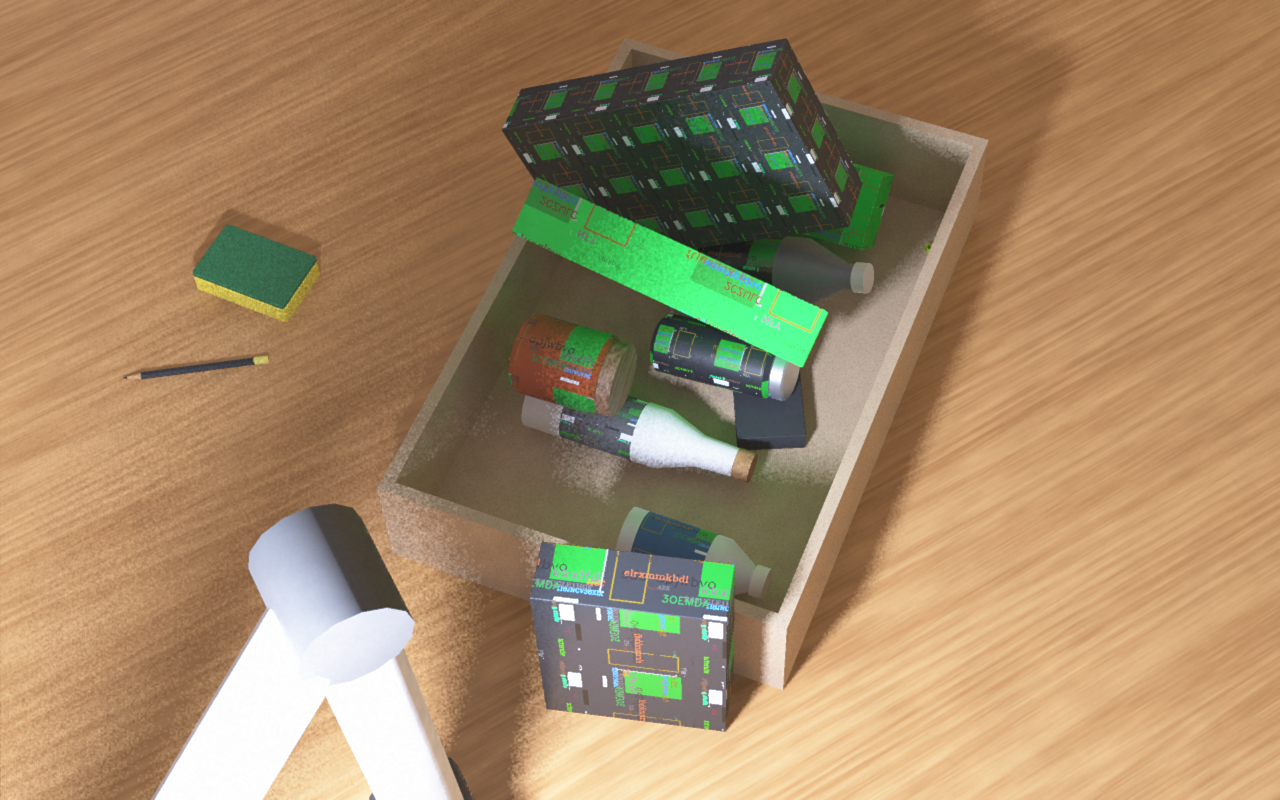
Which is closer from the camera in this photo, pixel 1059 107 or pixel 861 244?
pixel 861 244

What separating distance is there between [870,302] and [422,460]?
507 millimetres

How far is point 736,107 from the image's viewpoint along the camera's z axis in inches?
78.36

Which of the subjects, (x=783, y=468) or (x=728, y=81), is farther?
(x=783, y=468)

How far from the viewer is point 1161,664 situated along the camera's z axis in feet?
6.535

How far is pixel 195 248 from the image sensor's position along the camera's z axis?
7.533 feet

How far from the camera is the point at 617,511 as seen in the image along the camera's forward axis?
209.7 cm

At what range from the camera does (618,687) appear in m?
1.923

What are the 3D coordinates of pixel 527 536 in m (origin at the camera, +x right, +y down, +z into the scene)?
(-0.102, 0.123, 1.949)

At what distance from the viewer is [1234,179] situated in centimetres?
230.8

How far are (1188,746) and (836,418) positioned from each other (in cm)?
46.7

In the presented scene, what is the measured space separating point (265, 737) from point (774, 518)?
0.780m

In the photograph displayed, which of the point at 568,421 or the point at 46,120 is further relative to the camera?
the point at 46,120

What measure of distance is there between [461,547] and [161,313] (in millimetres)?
469

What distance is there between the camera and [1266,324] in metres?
2.201

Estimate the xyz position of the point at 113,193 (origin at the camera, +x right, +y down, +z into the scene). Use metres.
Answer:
(-0.572, -0.224, 2.341)

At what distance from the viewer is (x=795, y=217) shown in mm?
2081
